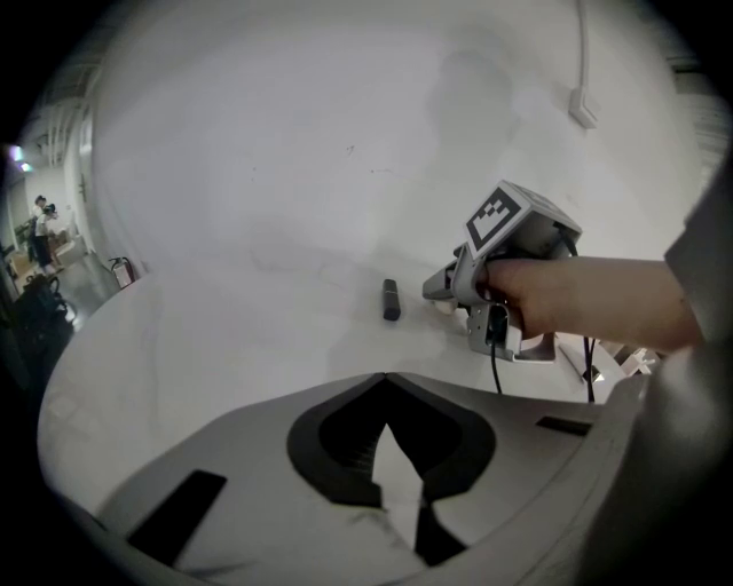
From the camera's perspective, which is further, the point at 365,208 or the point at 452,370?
the point at 365,208

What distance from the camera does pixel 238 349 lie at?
5.00 inches

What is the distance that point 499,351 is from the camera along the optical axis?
0.401ft

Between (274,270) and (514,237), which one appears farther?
(274,270)

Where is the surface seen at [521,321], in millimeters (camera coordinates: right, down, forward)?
(128, 27, 122)

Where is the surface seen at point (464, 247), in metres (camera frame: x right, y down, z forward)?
(0.092, -0.043, 0.162)

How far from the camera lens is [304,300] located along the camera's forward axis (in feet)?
0.674

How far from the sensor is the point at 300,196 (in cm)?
33.9

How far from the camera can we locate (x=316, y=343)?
159 millimetres

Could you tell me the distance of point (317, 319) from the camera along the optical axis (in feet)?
0.611

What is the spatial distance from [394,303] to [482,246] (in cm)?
12.4

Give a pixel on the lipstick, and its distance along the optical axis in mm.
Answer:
(392, 301), 225 mm

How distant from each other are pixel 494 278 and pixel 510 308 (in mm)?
31

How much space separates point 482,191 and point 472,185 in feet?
0.094

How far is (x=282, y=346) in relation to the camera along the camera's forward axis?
146 millimetres

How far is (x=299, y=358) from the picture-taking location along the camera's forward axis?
14.1 centimetres

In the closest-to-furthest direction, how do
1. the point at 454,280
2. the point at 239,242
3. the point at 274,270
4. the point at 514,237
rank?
the point at 514,237 < the point at 454,280 < the point at 274,270 < the point at 239,242

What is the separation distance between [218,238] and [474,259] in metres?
0.602
